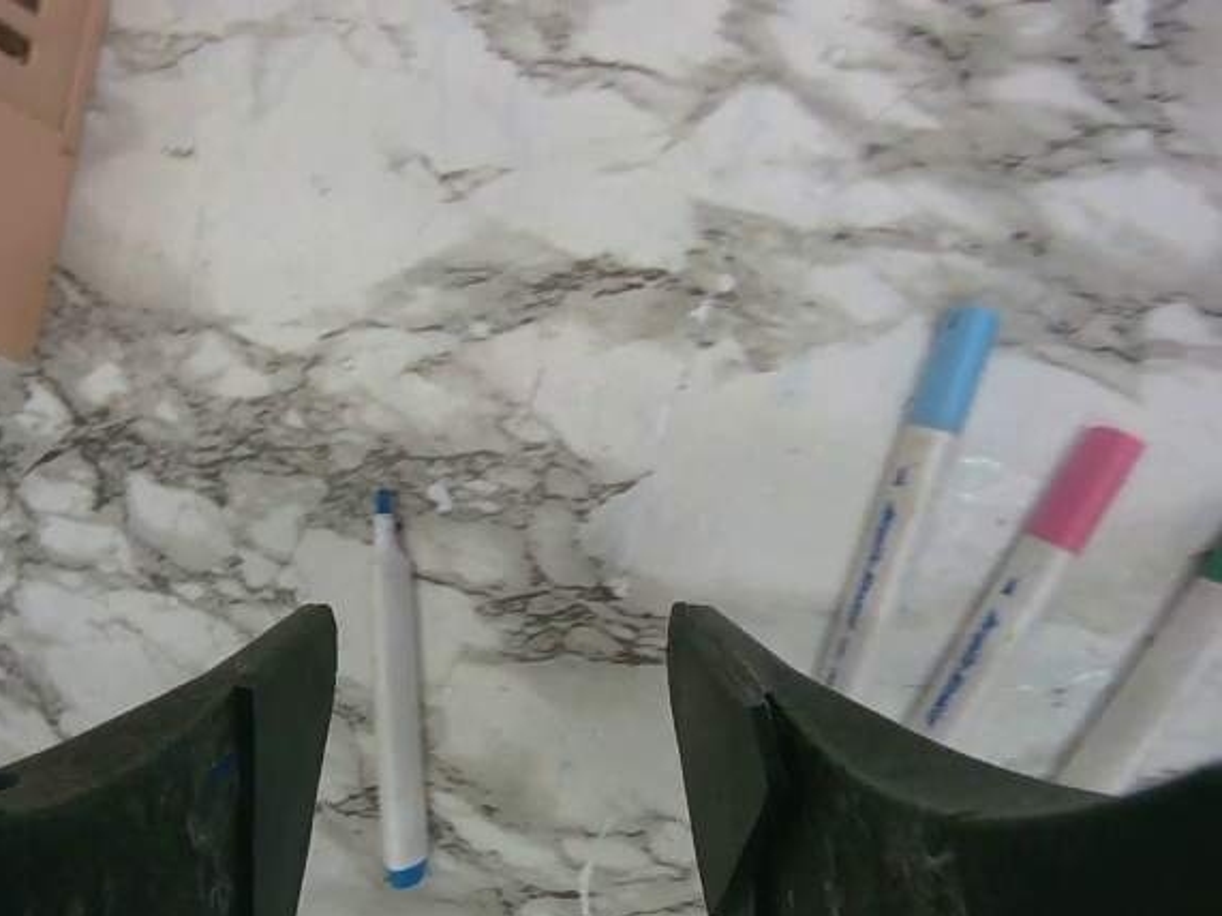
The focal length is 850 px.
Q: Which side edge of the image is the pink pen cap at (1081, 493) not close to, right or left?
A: left
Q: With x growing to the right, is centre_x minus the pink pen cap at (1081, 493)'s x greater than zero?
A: no
